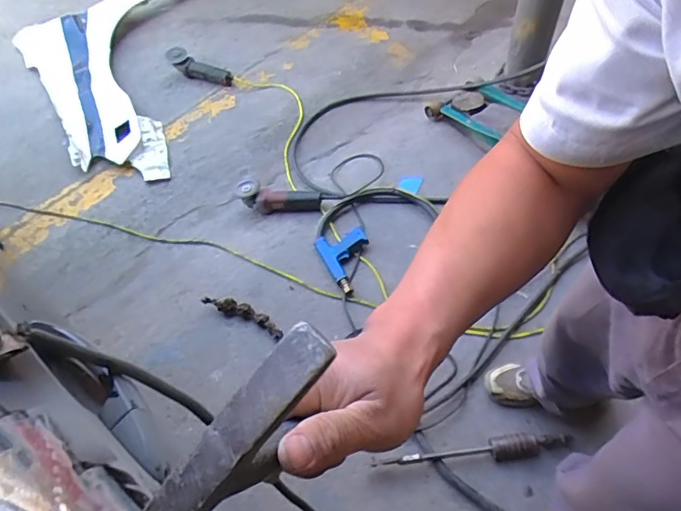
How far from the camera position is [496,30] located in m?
2.045

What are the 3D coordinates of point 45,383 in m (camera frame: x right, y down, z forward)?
(-0.235, 0.102, 0.394)

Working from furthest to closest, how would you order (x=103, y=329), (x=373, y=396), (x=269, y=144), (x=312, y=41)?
(x=312, y=41) → (x=269, y=144) → (x=103, y=329) → (x=373, y=396)

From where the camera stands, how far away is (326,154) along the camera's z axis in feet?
5.704

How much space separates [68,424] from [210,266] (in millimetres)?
1139

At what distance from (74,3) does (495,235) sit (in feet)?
8.368

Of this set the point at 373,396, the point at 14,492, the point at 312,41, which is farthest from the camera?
the point at 312,41

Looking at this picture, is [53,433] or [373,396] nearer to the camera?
[373,396]

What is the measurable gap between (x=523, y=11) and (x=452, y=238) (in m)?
1.494

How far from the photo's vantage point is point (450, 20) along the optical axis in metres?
2.110

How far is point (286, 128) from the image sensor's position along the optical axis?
5.816ft

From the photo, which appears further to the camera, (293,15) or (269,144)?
(293,15)

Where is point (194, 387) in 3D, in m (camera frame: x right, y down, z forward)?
(-0.366, 0.331, 1.238)

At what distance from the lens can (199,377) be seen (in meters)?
1.256

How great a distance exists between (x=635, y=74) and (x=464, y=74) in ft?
5.700

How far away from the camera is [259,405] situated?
7.61 inches

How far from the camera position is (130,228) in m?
1.584

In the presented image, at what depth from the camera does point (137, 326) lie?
54.11 inches

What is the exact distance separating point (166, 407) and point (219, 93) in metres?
1.175

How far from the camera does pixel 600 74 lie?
292 mm

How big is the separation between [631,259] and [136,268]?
1431mm

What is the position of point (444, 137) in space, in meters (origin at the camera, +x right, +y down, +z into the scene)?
(0.355, -0.403, 1.692)

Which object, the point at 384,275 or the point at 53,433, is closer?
the point at 53,433
